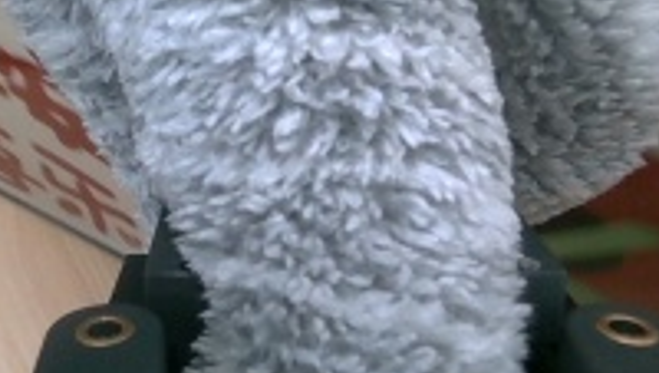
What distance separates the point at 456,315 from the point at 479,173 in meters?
0.015

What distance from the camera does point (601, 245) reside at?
0.163m

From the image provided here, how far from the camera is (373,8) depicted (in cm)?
7.3

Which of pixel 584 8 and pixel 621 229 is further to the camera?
pixel 621 229

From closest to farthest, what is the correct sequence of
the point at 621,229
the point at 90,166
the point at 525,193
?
1. the point at 525,193
2. the point at 621,229
3. the point at 90,166

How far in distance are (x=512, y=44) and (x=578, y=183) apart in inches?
0.95

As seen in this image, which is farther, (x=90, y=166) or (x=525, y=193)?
(x=90, y=166)

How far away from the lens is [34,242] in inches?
12.89

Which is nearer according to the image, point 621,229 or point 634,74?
point 634,74

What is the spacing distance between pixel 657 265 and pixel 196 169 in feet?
0.399

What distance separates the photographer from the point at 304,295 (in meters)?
0.071

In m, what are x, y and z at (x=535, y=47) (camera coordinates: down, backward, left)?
(-0.016, -0.084, -0.023)

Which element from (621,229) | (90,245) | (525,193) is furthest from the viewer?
(90,245)

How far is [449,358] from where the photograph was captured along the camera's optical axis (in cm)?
7.1

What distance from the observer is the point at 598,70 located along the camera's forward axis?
0.085 metres

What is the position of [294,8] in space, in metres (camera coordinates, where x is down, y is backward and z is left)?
(-0.018, -0.072, 0.004)

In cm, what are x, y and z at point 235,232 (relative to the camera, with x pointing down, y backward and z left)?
(0.5, -7.3, 1.0)

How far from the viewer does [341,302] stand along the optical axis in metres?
0.071

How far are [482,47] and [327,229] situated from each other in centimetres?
2.7

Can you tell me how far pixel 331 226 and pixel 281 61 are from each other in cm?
1.7

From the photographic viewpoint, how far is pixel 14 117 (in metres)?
0.261

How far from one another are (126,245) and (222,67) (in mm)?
248

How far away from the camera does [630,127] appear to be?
0.296ft
